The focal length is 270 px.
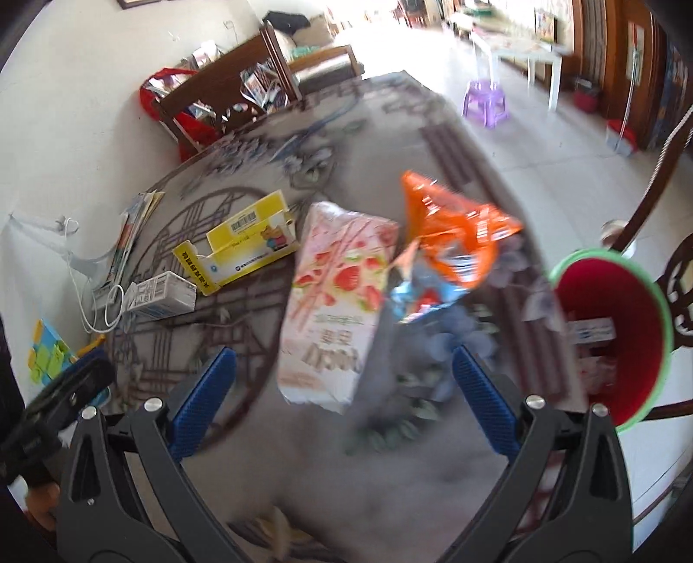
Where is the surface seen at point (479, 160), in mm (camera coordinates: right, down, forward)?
(158, -130, 264)

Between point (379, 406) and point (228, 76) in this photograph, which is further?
point (228, 76)

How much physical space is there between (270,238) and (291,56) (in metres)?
2.457

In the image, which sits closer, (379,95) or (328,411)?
(328,411)

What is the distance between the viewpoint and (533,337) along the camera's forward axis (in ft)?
0.543

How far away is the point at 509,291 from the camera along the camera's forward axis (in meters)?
0.190

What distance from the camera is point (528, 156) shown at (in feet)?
3.636

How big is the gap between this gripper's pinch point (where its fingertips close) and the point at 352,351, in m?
0.039

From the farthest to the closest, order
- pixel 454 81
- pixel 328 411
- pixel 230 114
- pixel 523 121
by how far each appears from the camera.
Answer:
pixel 454 81 → pixel 523 121 → pixel 230 114 → pixel 328 411

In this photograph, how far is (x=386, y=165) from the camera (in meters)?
0.305

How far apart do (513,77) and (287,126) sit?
238.4 centimetres

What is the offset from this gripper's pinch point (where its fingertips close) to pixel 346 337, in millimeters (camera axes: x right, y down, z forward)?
(0, 7, 41)

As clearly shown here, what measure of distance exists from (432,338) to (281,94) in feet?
5.449

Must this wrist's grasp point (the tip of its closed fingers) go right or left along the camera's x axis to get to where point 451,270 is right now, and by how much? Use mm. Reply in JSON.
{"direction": "right", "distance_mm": 68}

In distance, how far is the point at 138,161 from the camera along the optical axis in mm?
696

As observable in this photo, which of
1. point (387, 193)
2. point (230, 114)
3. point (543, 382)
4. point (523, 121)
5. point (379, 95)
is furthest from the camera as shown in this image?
point (523, 121)

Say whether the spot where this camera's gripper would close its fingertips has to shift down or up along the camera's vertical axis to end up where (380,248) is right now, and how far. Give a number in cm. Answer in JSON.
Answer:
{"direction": "up", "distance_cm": 5.6}

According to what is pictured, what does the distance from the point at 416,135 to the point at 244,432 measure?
402mm

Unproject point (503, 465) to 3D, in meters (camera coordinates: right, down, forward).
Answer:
(0.115, 0.141, 0.129)

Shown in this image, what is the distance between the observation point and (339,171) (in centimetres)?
32.8

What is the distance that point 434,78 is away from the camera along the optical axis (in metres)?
1.773

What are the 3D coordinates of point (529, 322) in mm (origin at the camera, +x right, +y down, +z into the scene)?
(146, 40, 172)

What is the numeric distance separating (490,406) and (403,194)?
0.792ft

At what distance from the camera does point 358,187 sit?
0.302m

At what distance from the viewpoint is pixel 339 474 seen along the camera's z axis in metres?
0.167

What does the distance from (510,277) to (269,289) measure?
235 millimetres
